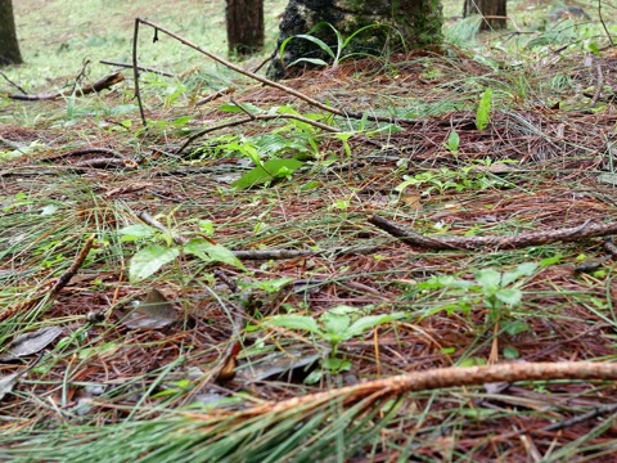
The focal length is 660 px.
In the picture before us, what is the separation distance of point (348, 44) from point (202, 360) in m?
2.73

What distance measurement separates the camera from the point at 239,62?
20.0 ft

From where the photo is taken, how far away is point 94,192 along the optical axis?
2.31m

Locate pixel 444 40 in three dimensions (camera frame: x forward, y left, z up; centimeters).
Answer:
(383, -79, 111)

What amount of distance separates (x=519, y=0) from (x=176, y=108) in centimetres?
819

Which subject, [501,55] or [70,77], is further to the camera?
[70,77]

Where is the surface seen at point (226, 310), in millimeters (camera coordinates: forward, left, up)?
(1355, 164, -160)

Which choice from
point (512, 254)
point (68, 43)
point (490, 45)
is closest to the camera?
point (512, 254)

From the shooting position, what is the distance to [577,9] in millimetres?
8438

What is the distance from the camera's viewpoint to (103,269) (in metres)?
1.70

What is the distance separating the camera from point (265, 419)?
3.07 ft

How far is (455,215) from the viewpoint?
6.02ft

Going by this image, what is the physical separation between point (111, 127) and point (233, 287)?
7.05ft

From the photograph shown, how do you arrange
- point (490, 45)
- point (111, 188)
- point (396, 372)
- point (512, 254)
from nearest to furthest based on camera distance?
point (396, 372), point (512, 254), point (111, 188), point (490, 45)

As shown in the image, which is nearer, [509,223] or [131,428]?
[131,428]

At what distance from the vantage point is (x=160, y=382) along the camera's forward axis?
121cm

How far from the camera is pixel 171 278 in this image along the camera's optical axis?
5.20ft

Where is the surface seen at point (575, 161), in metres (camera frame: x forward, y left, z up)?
(2.13, -0.88, 0.23)

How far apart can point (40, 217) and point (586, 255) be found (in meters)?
1.59

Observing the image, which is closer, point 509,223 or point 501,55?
point 509,223

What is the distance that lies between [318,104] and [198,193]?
636mm

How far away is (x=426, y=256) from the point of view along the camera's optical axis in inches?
61.0

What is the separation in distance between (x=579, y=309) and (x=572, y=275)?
0.16m
